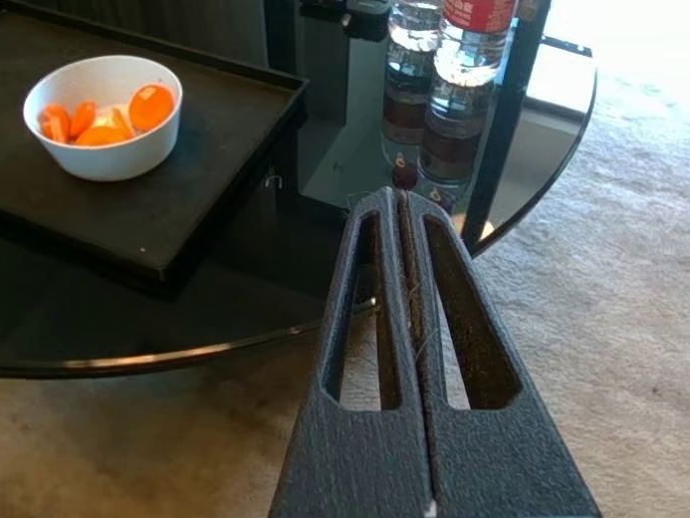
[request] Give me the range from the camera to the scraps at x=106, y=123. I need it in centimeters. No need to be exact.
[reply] Approx. 53 cm
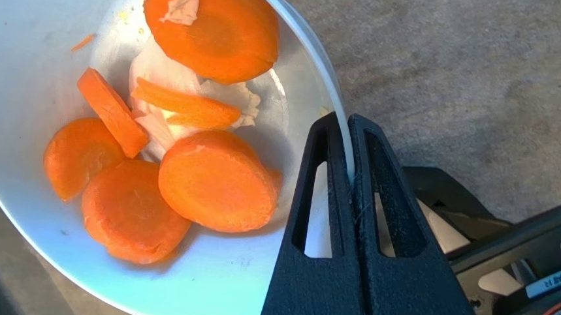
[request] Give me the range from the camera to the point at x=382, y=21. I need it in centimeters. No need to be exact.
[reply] Approx. 68 cm
